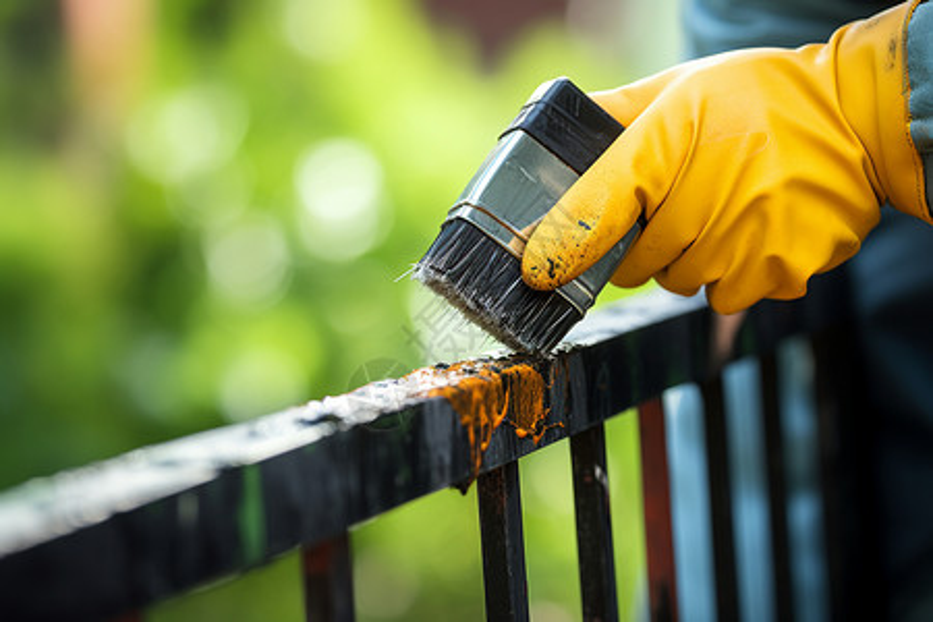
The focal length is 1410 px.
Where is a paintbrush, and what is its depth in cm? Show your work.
Location: (513, 218)
Edge pixels: (488, 332), (569, 81)
Apparent size = √((569 - 488)² + (332 - 81)²) = 264 px
True size ≈ 10.7 cm
Depth = focal length × true size / apparent size = 1410 × 10.7 / 264 = 57.1 cm
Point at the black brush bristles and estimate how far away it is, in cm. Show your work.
Location: (494, 289)
Edge pixels: (432, 245), (560, 338)
Apparent size = √((560 - 432)² + (338 - 245)²) = 158 px
True size ≈ 6.4 cm
Depth = focal length × true size / apparent size = 1410 × 6.4 / 158 = 57.1 cm
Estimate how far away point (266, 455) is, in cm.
46.4
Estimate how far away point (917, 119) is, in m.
0.616
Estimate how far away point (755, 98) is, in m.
0.624
